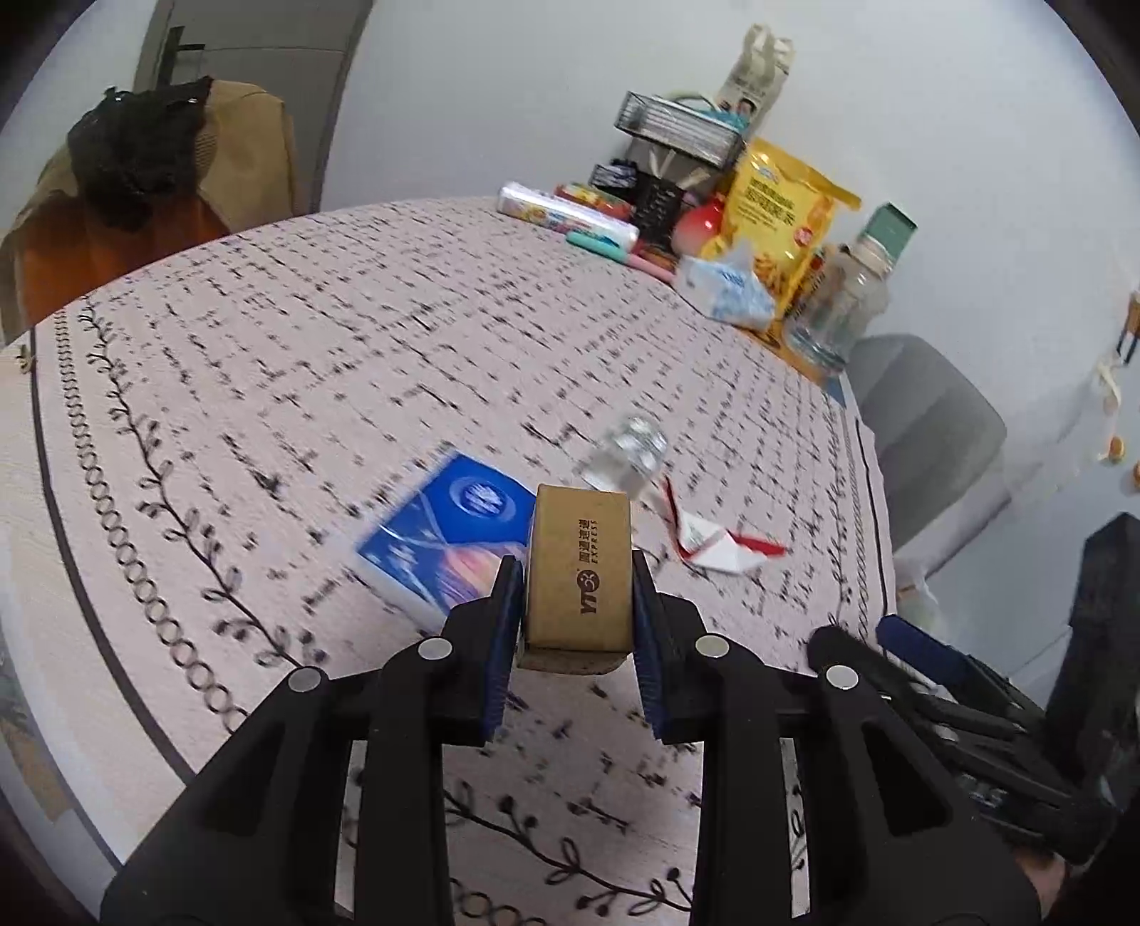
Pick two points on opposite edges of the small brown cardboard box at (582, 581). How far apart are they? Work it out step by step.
Real size ≈ 2.5 cm
Endpoints: (528, 576), (631, 586)
Size in the image = sqrt((631 - 528)^2 + (586 - 576)^2) = 103 px
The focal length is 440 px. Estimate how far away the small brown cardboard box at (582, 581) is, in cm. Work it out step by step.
Depth = focal length * real size / size in the image = 440 * 2.5 / 103 = 10.7 cm
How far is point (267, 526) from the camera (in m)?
0.149
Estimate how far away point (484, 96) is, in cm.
94.2
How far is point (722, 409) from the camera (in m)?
0.358
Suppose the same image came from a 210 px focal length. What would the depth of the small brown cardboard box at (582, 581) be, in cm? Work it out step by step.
Depth = focal length * real size / size in the image = 210 * 2.5 / 103 = 5.1 cm
